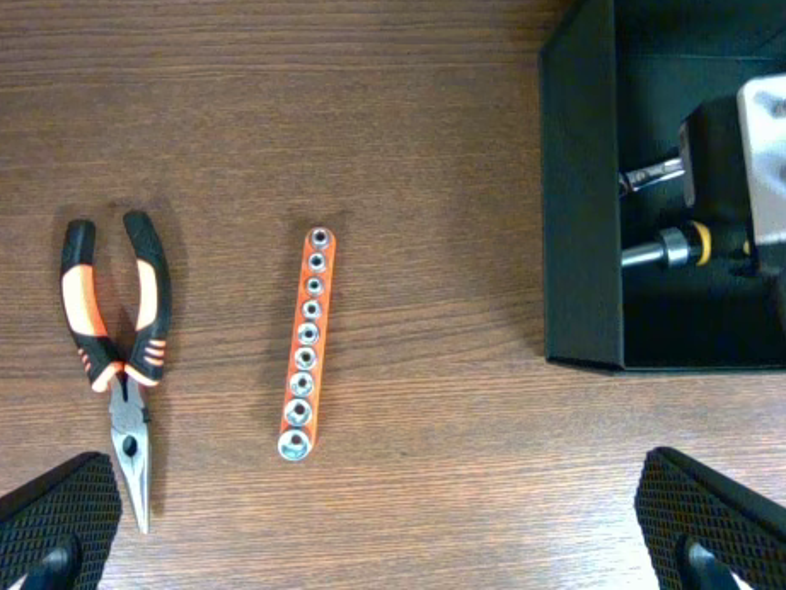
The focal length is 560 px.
In camera coordinates, the pliers at column 116, row 360 have a depth of 29 cm.
The depth of the container at column 582, row 181 is 26 cm.
Compared with the fingertips, the pliers at column 116, row 360 sit off to the side by 14 cm to the left.
The fingertips would draw level with the socket rail at column 306, row 343 after a forward move of 17 cm.
Horizontally, the container at column 582, row 181 is offset from the gripper to the right.
